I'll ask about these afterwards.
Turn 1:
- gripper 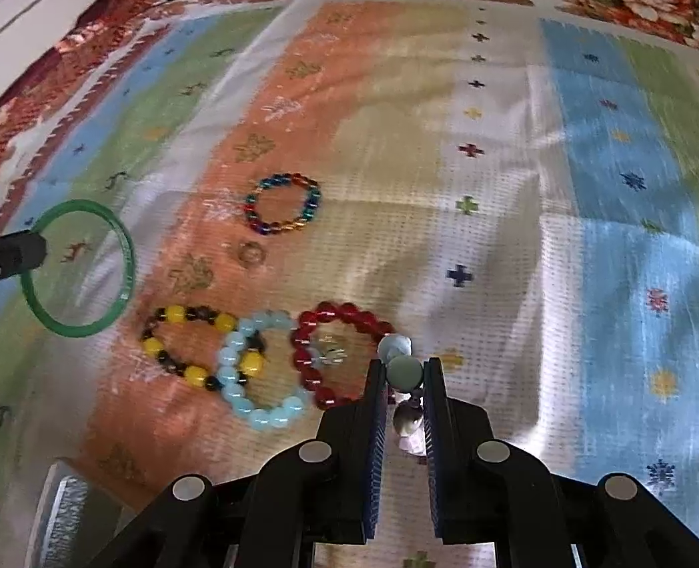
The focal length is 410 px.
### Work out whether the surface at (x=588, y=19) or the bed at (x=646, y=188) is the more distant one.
the surface at (x=588, y=19)

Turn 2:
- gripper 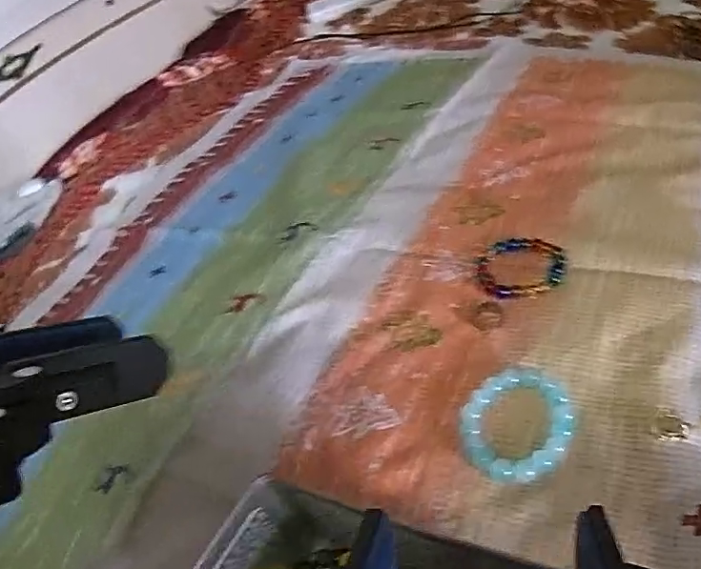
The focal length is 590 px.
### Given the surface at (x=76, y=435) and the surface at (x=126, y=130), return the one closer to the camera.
the surface at (x=76, y=435)

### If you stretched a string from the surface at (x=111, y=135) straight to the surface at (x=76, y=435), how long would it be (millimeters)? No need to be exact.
643 millimeters

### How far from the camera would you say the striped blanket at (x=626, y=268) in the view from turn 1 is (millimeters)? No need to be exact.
231 millimeters

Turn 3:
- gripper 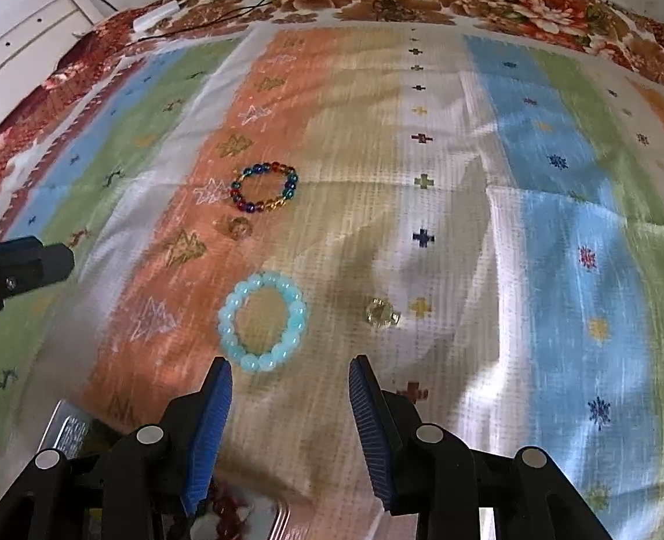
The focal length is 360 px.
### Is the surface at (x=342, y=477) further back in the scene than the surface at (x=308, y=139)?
no

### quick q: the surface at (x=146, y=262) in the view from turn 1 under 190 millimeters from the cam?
no

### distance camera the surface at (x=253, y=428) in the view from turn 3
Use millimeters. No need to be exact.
196 millimeters

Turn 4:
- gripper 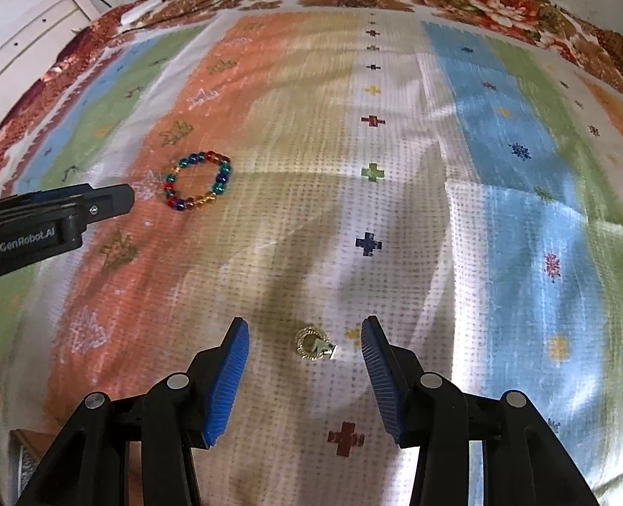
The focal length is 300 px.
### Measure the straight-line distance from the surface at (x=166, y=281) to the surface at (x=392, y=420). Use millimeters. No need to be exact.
170 millimeters

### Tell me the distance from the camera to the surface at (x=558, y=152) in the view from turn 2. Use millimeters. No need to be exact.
502 millimeters

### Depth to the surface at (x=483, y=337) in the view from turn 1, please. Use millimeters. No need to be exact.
230 millimeters

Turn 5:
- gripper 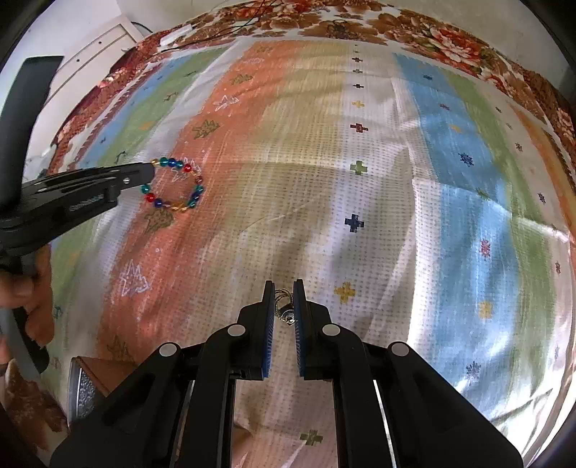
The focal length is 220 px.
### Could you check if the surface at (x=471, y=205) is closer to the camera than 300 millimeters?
yes

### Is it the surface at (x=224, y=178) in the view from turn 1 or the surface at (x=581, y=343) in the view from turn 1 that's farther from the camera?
the surface at (x=224, y=178) in the view from turn 1

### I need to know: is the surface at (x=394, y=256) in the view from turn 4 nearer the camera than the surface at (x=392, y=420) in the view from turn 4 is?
no

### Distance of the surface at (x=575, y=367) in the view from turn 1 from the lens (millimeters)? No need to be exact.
210 millimeters

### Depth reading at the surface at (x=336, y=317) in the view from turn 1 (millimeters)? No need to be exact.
252 millimeters

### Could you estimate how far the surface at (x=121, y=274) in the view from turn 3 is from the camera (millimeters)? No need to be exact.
271 millimeters

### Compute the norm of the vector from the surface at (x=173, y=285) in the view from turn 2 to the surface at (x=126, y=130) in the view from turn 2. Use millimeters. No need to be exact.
513 millimeters

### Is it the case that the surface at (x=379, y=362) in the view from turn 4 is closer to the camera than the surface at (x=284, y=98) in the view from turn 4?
yes

